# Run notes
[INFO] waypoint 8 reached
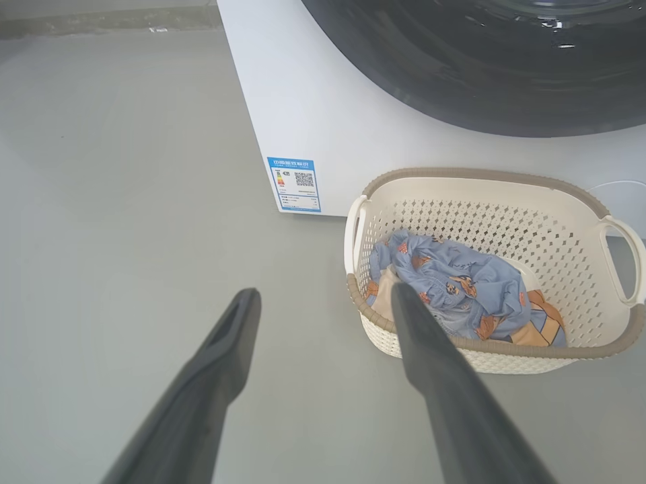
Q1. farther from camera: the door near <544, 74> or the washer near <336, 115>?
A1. I think the washer.

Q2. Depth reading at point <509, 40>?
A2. Point <509, 40> sits about 26.0 cm away.

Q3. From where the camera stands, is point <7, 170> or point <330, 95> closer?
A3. Point <330, 95> is in front.

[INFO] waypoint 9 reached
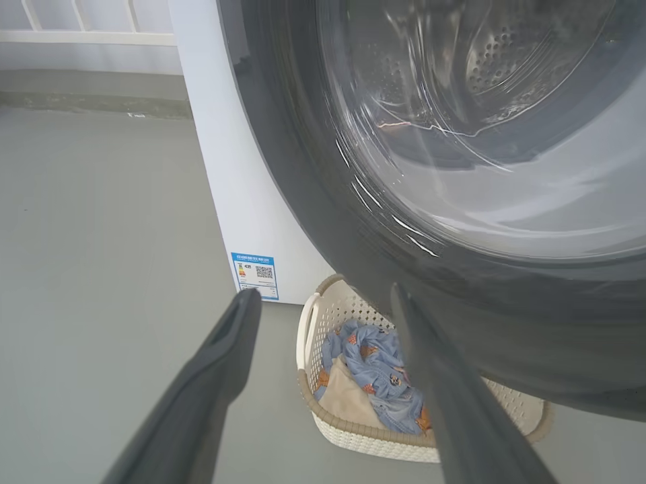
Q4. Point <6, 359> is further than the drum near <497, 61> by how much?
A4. By about 18.0 cm.

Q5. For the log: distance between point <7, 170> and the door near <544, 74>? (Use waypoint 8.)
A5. Close to 97.4 cm.

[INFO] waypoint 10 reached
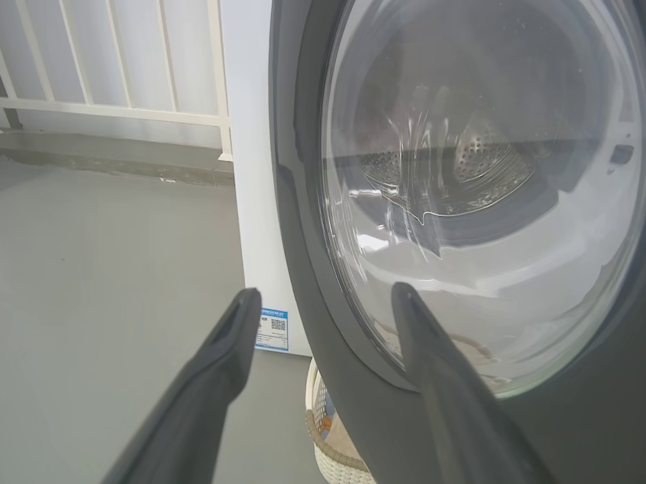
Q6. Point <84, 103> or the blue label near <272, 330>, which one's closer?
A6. The blue label near <272, 330>, I think.

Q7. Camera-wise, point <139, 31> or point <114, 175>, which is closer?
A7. point <139, 31>

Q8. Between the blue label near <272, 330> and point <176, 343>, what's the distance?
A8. Roughly 20.9 cm.

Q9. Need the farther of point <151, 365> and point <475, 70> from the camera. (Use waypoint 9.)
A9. Point <151, 365> lies farther out.

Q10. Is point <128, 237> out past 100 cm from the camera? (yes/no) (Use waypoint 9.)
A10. No

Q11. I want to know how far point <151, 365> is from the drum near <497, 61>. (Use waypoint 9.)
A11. That's roughly 60.0 cm.

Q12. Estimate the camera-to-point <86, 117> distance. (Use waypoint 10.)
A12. It's roughly 136.2 cm from the lens.

